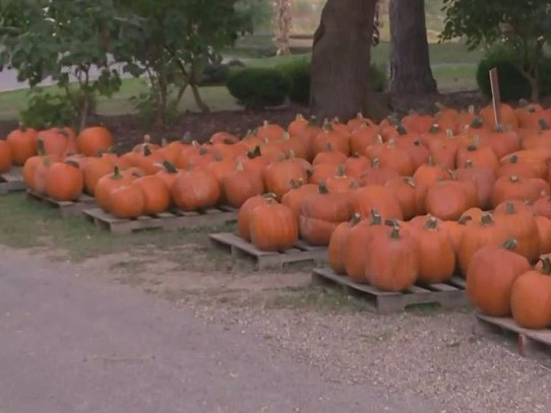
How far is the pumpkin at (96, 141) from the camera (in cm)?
2392.2
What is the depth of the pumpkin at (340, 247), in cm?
1545.3
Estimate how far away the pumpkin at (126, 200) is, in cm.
1957.8
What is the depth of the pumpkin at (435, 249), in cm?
1495.3
